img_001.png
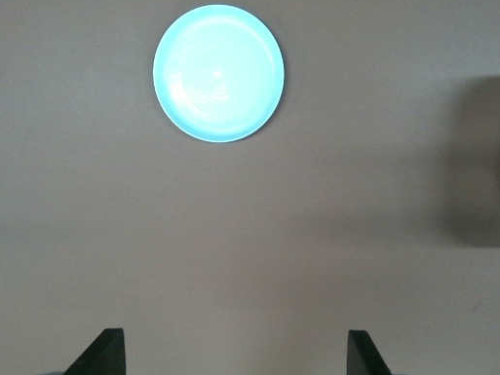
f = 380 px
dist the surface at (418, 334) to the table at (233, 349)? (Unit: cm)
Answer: 31.3 centimetres
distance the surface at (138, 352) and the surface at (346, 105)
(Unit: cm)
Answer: 53.5 centimetres
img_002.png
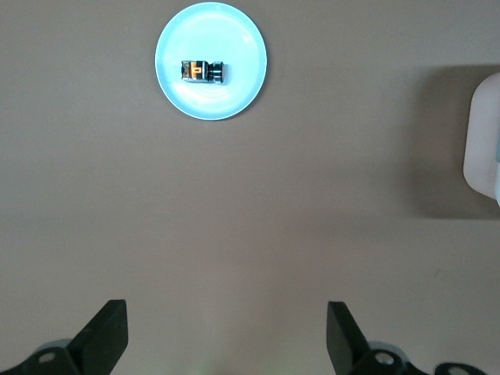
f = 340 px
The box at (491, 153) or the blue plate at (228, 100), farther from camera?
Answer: The blue plate
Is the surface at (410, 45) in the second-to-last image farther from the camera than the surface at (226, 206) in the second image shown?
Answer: Nope
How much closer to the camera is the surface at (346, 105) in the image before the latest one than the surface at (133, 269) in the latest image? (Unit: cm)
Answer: 9.9 centimetres
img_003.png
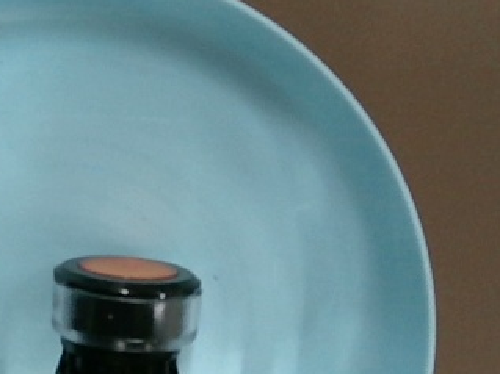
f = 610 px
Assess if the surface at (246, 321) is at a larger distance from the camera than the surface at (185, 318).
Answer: Yep
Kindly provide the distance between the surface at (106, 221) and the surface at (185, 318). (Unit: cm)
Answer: 3.9 centimetres
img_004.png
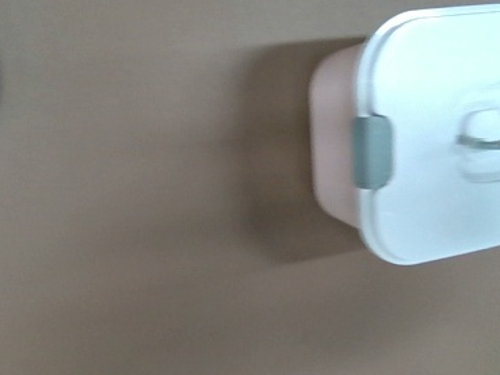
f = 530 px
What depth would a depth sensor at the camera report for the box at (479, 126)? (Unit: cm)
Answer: 53.5 centimetres
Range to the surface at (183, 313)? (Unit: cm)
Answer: 60.2 centimetres
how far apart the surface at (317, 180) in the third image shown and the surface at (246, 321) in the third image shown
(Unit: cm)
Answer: 4.2 centimetres
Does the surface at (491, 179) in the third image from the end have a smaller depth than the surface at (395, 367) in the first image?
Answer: Yep
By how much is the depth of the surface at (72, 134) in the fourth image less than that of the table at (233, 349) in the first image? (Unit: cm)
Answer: 10.4 centimetres
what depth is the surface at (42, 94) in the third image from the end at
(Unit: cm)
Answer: 60.2 centimetres
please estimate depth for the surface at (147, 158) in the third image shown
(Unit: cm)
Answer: 15.4 centimetres
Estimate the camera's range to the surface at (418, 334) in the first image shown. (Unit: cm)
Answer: 60.8 centimetres
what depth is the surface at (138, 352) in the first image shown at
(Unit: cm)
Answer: 64.5 centimetres
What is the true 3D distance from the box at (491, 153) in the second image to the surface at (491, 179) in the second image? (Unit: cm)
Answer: 3.7 centimetres
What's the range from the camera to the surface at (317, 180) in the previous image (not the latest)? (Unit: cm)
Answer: 16.0 centimetres
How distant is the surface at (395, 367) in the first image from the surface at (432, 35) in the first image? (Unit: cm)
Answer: 52.9 centimetres
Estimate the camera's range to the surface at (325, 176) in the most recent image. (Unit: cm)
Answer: 59.8 centimetres
